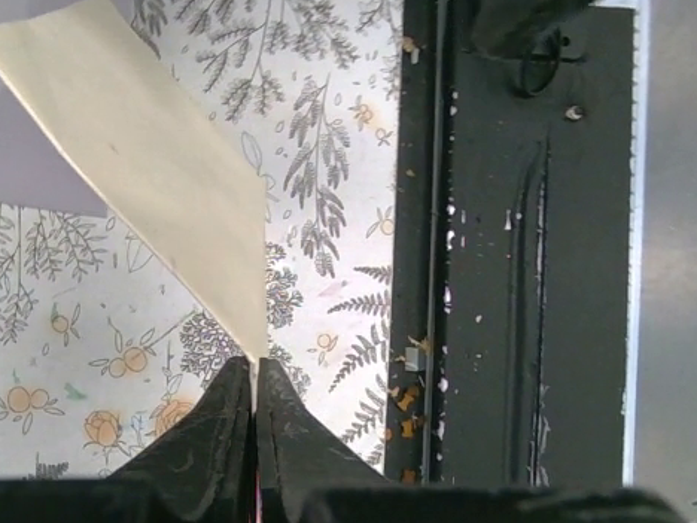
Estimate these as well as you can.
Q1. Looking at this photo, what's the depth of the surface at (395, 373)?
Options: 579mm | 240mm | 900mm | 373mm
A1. 373mm

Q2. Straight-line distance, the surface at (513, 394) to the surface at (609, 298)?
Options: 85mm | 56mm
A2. 85mm

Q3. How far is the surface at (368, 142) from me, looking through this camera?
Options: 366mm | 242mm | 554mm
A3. 366mm

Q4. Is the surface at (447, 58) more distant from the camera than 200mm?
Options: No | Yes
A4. Yes

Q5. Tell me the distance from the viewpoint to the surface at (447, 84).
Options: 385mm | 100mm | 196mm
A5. 385mm

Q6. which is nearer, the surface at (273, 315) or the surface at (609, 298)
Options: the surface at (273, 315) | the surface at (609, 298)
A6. the surface at (273, 315)

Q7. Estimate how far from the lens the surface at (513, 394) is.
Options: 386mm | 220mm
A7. 386mm

